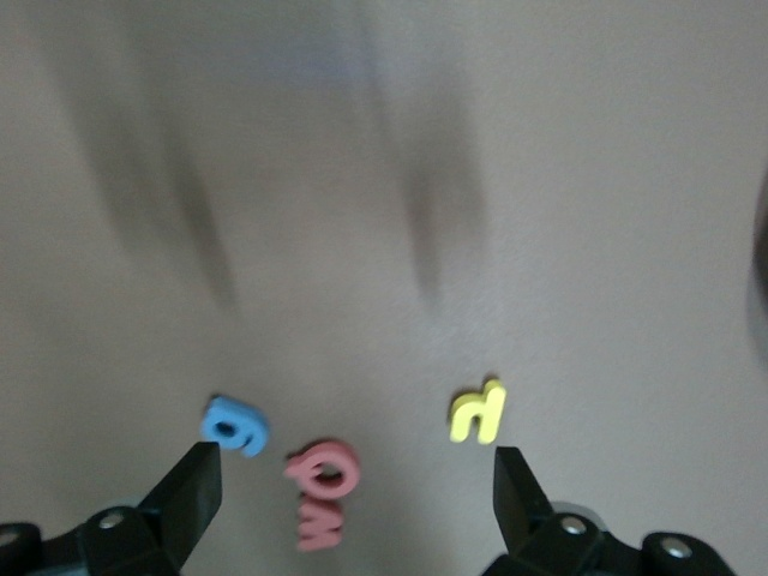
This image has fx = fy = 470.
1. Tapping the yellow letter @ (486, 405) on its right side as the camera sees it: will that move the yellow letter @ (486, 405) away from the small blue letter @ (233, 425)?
No
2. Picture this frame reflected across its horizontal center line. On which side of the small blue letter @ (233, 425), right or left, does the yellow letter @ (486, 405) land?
Right
